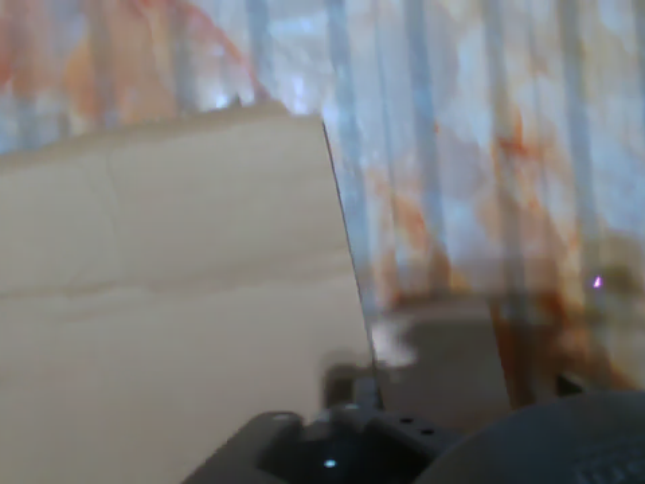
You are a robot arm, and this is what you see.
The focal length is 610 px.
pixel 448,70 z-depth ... 35.2 centimeters.
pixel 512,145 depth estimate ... 35.3 centimeters.
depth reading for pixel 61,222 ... 35.0 centimeters.
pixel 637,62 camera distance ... 34.9 centimeters.
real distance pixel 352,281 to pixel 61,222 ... 16.5 centimeters.
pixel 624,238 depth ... 35.2 centimeters.
